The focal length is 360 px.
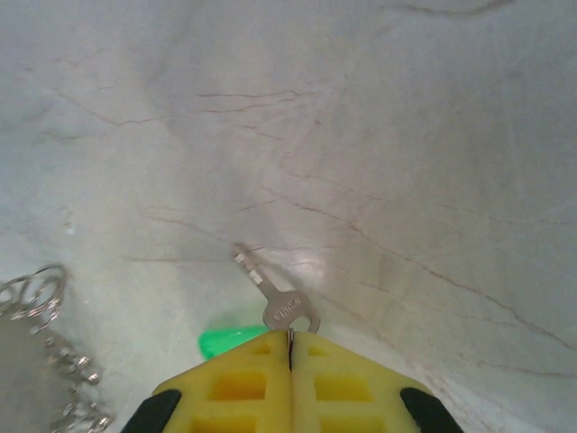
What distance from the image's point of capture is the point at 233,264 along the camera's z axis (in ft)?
0.37

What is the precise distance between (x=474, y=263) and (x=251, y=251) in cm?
6.1

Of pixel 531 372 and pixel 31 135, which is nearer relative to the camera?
pixel 531 372

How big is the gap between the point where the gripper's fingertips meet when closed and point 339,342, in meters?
0.02

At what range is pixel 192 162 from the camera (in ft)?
0.36

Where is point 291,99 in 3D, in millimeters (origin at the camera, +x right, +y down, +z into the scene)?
(2, -30, 91)

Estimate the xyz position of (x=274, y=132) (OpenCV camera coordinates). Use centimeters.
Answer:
(-0.3, -2.3, 9.5)

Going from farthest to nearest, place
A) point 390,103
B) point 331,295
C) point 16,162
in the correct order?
point 16,162, point 331,295, point 390,103

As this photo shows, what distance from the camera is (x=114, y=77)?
11.4 centimetres

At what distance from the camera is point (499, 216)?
0.255 feet

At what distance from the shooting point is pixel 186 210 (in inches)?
4.57

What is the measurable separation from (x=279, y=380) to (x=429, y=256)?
0.153 feet

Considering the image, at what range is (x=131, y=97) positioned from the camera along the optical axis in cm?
11.3

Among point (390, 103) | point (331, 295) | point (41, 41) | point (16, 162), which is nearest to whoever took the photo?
point (390, 103)

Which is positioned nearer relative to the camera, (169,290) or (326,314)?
(326,314)

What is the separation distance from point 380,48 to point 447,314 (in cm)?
6.6

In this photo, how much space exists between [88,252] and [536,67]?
15.6 centimetres

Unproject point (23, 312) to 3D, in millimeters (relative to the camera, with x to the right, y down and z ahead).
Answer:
(-126, 46, 170)

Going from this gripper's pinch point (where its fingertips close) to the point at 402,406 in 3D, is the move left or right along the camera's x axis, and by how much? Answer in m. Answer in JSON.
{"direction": "right", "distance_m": 0.018}

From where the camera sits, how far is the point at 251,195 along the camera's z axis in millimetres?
104

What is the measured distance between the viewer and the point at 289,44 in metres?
0.09

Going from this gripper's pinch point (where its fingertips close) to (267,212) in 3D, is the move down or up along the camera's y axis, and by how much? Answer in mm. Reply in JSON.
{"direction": "up", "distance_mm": 37}

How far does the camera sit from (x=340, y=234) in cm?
9.5

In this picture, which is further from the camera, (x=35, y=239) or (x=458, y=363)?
(x=35, y=239)

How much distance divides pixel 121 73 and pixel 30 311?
0.13 m

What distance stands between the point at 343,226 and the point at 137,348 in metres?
0.11

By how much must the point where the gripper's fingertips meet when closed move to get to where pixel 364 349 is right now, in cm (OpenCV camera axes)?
(2.2, 0.3, 0.9)
